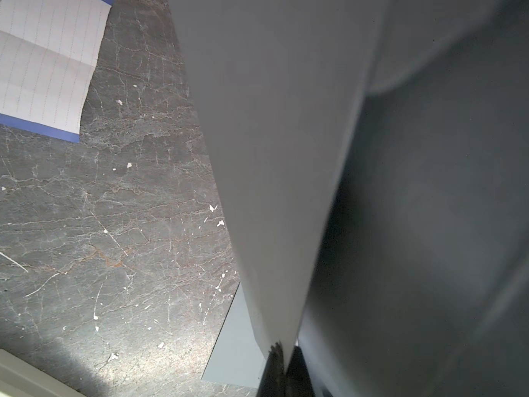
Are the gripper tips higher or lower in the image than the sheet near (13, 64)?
lower

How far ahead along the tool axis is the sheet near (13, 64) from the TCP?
9.1 in

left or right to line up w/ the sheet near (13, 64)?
left

